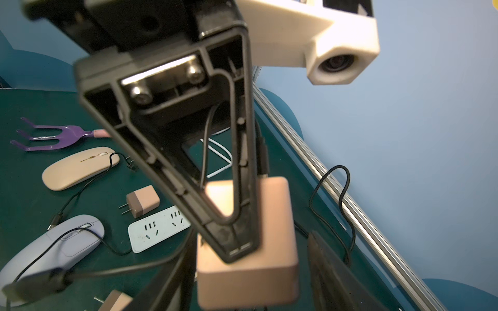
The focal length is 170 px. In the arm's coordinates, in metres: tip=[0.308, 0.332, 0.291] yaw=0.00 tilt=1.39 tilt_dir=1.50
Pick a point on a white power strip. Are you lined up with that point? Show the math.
White power strip: pixel (153, 229)
Spot straight below the gripper: (258, 247)
Gap right in the picture ~ -0.087 m
Gap up in the picture ~ 0.111 m
Picture right, in the arm's axes = (cos(yaw), sin(yaw)) = (cos(0.00), sin(0.00)) = (1.000, 0.000)
Picture up, in the arm's axes = (-sin(yaw), cos(yaw)) = (0.000, 1.000)
Move = gap right * picture right + gap up * picture up = -0.087 * (1.000, 0.000) + 0.111 * (0.000, 1.000) = (-0.087, 0.111) m
New position = tip + move = (0.308, 0.332) + (-0.087, 0.111) = (0.221, 0.443) m
Distance to move = sqrt((-0.087)**2 + 0.111**2) = 0.141 m
Lined up (within 0.02 m)? 0.141 >= 0.02, so no
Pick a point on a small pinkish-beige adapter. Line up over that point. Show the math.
Small pinkish-beige adapter: pixel (142, 200)
Spot straight below the gripper: (258, 247)
Gap right in the picture ~ -0.127 m
Gap up in the picture ~ 0.162 m
Picture right, in the arm's axes = (cos(yaw), sin(yaw)) = (cos(0.00), sin(0.00)) = (1.000, 0.000)
Picture up, in the arm's axes = (-sin(yaw), cos(yaw)) = (0.000, 1.000)
Move = gap right * picture right + gap up * picture up = -0.127 * (1.000, 0.000) + 0.162 * (0.000, 1.000) = (-0.127, 0.162) m
New position = tip + move = (0.308, 0.332) + (-0.127, 0.162) = (0.181, 0.494) m
Distance to move = sqrt((-0.127)**2 + 0.162**2) = 0.206 m
Lined up to begin with (within 0.02 m)? 0.206 >= 0.02, so no
